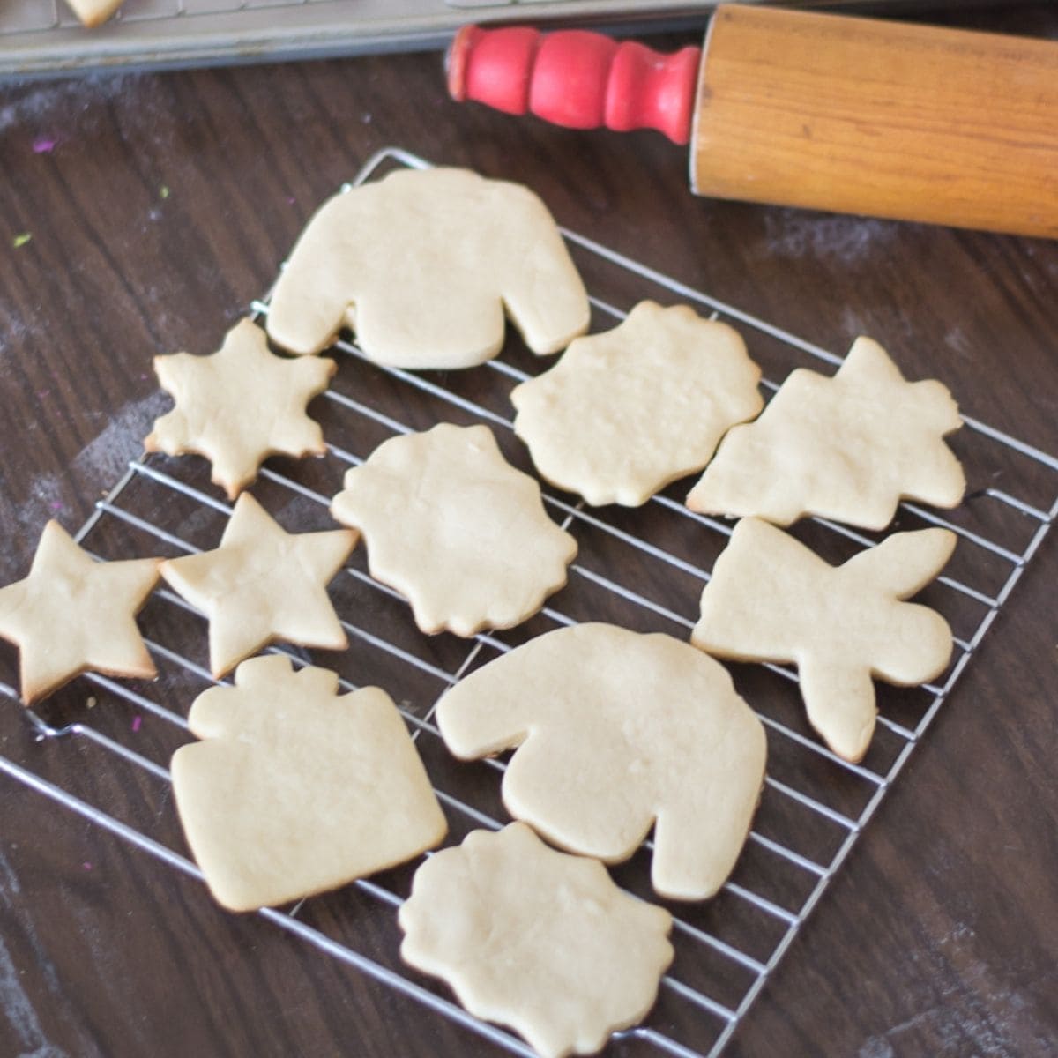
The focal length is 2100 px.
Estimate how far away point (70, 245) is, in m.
0.796
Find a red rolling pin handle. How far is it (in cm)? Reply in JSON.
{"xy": [577, 78], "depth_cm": 76.6}
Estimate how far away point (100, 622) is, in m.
0.702
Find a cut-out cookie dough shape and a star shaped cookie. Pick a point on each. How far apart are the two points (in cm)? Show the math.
Cut-out cookie dough shape: at (618, 748), depth: about 68.4 cm
Star shaped cookie: at (264, 586), depth: about 70.8 cm
Gap in the image plane: about 12.9 cm
Depth gap = 70.8 - 68.4 = 2.4 cm
Distance = sqrt(gap in the image plane^2 + depth gap^2) = sqrt(12.9^2 + 2.4^2) = 13.1 cm
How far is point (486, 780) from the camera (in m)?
0.700
